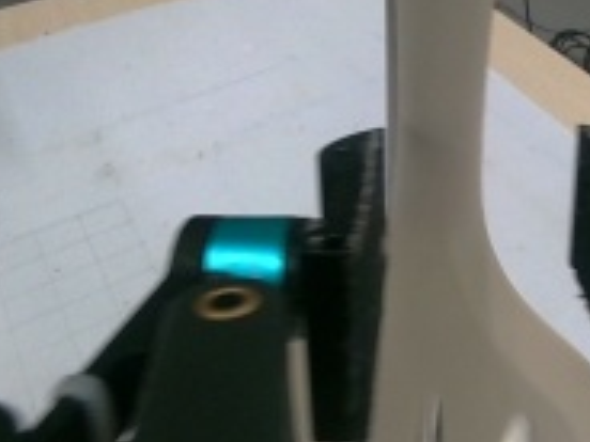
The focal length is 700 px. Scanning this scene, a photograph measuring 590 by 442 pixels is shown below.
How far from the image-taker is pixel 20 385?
34.7cm

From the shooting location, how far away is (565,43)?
1.594 metres

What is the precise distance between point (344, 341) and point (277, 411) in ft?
0.074

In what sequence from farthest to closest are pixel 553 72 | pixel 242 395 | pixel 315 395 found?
pixel 553 72, pixel 315 395, pixel 242 395

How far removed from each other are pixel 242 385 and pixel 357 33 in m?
0.494

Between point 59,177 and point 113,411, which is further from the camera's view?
point 59,177

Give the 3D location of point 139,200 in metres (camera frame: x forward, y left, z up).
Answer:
(0.423, 0.087, 0.013)

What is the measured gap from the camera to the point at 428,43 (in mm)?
88

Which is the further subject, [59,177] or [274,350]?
[59,177]

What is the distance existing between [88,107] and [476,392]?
1.411 ft

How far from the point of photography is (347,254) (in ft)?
0.247

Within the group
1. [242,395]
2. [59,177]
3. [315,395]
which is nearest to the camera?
[242,395]

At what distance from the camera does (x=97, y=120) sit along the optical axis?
0.479 meters

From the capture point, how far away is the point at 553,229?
37.2cm

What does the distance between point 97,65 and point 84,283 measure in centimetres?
20.2

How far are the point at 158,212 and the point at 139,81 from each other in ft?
0.440

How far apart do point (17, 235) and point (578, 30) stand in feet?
5.175

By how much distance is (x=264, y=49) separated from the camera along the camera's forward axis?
52.1 centimetres

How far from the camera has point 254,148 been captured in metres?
0.444

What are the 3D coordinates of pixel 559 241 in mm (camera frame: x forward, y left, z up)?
(366, -144, -12)

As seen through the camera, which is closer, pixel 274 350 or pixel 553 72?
pixel 274 350

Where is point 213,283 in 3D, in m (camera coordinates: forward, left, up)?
(0.074, 0.008, -0.006)

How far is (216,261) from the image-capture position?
7.9cm
